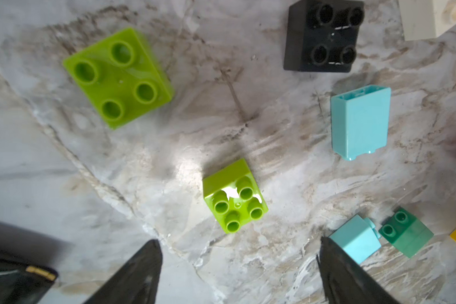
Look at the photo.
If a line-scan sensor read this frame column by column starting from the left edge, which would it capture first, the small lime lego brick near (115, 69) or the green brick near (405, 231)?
The small lime lego brick.
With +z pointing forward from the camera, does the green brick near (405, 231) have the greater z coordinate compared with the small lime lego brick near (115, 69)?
Yes.
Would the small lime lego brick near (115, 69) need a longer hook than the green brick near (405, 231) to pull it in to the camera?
No.
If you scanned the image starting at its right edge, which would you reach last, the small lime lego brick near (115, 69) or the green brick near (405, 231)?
The small lime lego brick.
